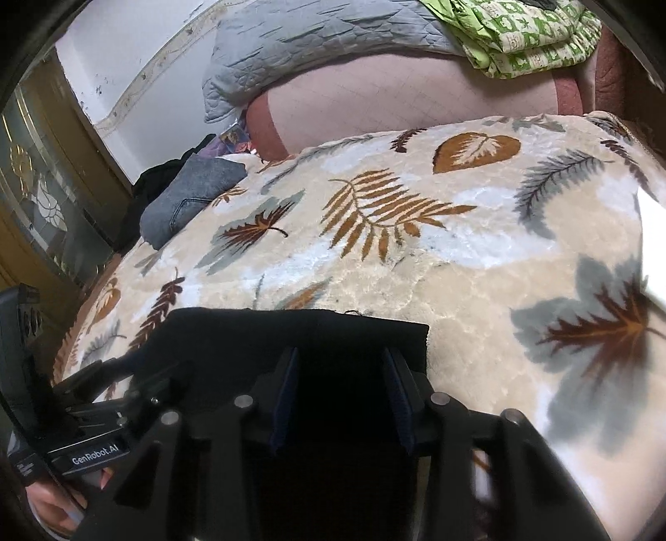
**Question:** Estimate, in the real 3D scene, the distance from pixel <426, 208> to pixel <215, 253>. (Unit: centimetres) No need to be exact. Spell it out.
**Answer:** Twenty-six centimetres.

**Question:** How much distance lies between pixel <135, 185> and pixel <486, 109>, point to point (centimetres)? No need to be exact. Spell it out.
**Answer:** Ninety-eight centimetres.

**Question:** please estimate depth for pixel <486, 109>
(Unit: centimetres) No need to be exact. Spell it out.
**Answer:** Thirty-four centimetres.

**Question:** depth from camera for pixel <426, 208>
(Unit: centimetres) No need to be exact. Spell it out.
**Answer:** Twenty-two centimetres.

